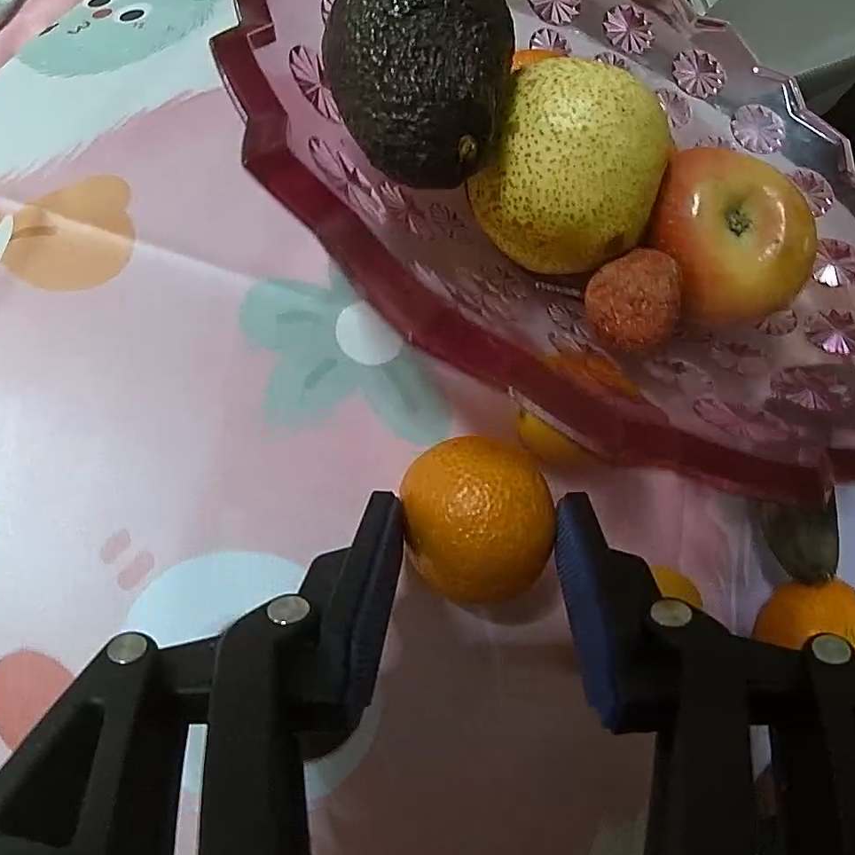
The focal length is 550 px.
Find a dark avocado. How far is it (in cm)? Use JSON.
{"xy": [417, 68], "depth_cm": 12.0}
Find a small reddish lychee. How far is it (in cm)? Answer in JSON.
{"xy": [633, 301], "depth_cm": 14.7}
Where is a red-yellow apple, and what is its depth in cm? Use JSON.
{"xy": [737, 237], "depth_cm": 15.8}
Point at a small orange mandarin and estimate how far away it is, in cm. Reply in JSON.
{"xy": [477, 533], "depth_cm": 11.1}
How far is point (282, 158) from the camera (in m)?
0.093
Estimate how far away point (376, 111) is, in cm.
12.4
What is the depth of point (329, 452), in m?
0.145
